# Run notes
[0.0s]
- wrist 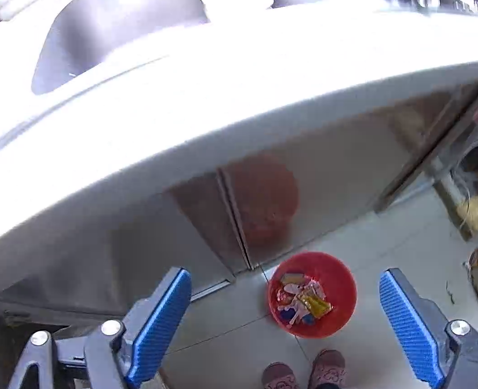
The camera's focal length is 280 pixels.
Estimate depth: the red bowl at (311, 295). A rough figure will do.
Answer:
Around 71 centimetres
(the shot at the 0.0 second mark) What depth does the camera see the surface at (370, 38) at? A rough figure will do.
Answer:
Around 18 centimetres
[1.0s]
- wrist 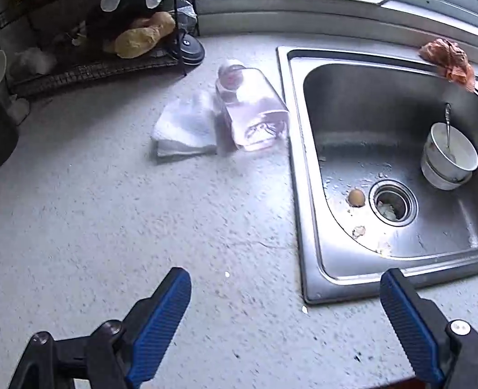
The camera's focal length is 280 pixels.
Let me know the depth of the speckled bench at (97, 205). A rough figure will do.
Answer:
Around 29 centimetres
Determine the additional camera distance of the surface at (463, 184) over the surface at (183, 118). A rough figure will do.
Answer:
Around 11 centimetres
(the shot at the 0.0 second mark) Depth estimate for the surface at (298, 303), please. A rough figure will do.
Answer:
Around 71 centimetres
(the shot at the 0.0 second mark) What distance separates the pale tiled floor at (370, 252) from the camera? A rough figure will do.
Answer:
Around 83 centimetres
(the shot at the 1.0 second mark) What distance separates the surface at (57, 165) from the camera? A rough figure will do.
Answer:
Around 33 centimetres
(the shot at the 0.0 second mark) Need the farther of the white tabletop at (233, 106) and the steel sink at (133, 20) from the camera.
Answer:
The steel sink
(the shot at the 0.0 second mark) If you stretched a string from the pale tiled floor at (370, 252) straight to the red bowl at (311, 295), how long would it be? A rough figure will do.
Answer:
Around 28 centimetres
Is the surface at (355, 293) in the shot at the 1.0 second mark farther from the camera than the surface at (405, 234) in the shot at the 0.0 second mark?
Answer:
No
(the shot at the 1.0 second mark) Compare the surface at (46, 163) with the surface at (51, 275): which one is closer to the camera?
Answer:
The surface at (51, 275)
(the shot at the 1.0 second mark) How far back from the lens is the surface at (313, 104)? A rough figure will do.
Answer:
Around 46 centimetres
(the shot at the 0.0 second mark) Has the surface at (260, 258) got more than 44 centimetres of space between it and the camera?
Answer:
Yes
